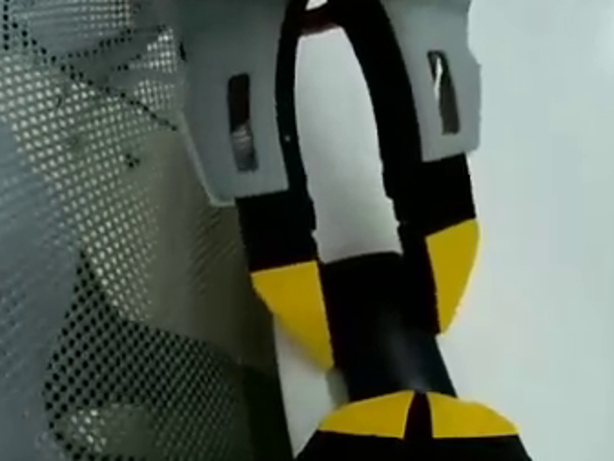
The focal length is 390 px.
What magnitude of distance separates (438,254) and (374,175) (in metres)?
0.07

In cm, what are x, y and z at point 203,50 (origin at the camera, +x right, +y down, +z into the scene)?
(-2.9, -4.4, 8.8)

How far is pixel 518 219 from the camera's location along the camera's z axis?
0.17m

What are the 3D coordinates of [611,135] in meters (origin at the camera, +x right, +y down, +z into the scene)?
(0.198, -0.063, 0.191)

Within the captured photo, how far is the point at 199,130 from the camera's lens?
9.6cm

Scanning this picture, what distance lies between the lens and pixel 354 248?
0.534 ft

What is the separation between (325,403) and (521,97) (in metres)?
0.21

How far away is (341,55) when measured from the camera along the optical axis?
0.22 metres

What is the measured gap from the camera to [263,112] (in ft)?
0.32

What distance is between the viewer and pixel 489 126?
0.637 ft

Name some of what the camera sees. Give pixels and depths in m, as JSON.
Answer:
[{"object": "remote", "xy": [378, 317], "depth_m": 0.132}]

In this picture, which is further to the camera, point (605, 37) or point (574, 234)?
point (605, 37)

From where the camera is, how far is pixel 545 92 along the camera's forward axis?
8.26 inches

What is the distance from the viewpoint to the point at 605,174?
176 millimetres

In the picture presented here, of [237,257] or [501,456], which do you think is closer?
[501,456]

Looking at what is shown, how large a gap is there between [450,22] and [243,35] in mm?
59

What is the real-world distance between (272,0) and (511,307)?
0.478 ft

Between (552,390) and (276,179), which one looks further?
(552,390)
